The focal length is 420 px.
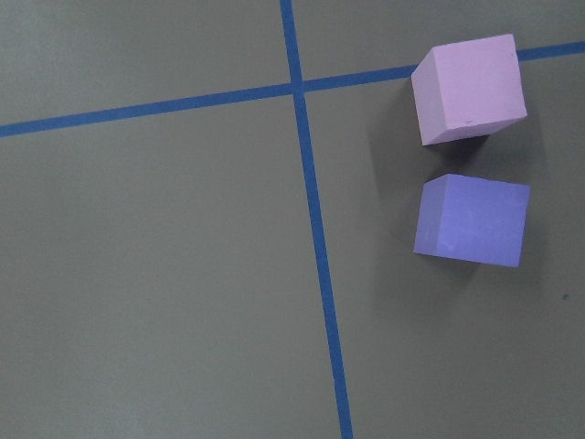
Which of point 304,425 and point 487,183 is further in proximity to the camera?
point 304,425

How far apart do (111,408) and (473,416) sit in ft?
1.039

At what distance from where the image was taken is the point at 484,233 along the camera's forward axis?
307 millimetres

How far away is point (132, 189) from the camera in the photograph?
0.374m

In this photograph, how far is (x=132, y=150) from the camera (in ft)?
1.227

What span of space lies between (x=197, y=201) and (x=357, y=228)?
0.142m

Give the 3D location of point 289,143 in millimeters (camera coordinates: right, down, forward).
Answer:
(-3, -69, 373)

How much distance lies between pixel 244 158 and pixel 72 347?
22.5cm

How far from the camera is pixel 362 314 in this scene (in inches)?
14.59

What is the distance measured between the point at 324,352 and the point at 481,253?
0.509 ft

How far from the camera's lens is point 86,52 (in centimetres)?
37.5

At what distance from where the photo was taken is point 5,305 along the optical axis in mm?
374

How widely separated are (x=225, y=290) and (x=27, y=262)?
177 mm

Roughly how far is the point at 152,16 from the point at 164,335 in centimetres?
28.2

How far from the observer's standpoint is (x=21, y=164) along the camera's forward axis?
375 mm

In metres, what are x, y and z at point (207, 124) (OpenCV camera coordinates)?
(-0.075, -0.085, 0.373)

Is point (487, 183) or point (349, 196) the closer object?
point (487, 183)

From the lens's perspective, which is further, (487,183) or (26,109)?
(26,109)

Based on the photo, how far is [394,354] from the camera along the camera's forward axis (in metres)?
0.370

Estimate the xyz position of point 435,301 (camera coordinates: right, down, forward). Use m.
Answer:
(0.125, 0.070, 0.370)

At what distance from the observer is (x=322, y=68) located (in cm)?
37.3
